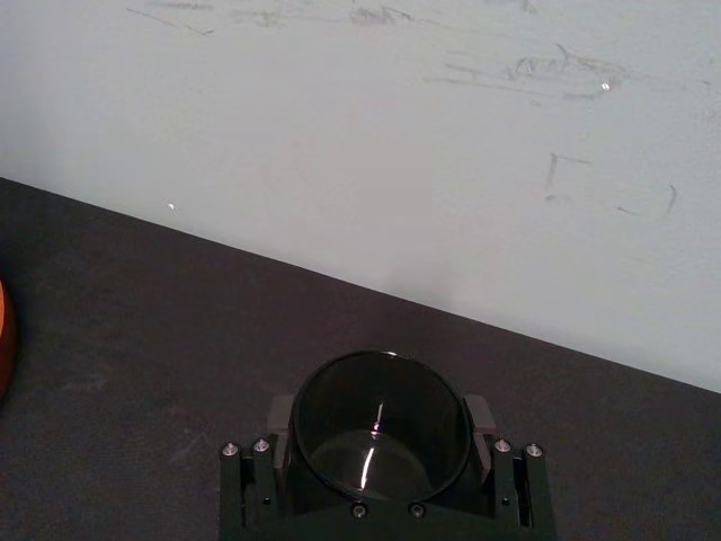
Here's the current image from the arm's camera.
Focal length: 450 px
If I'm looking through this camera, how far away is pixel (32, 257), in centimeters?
31.7 centimeters

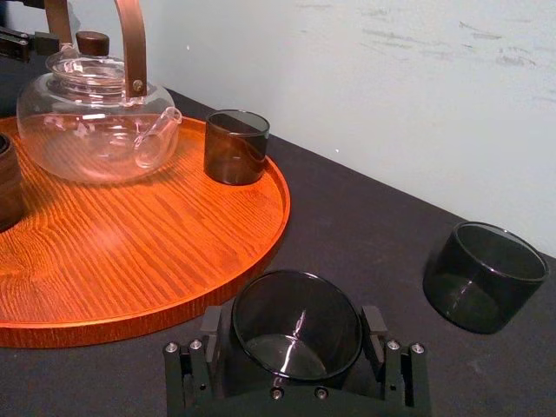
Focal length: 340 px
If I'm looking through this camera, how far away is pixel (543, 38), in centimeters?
32.1 centimeters

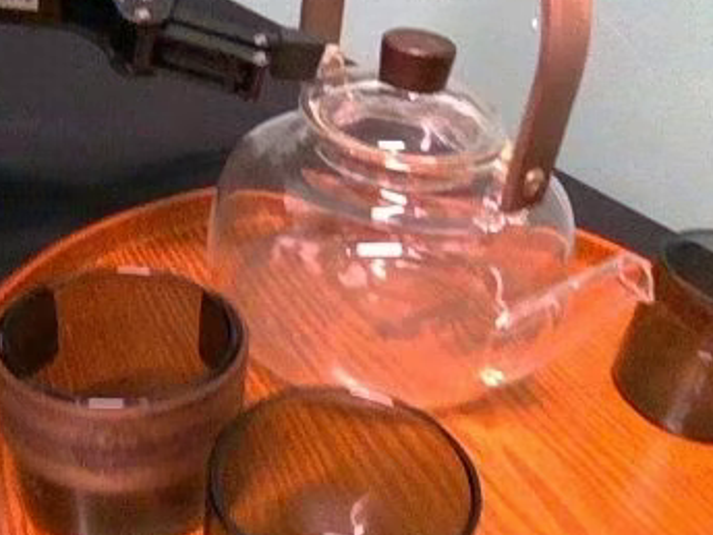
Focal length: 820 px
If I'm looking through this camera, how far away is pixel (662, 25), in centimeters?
48.8 centimeters

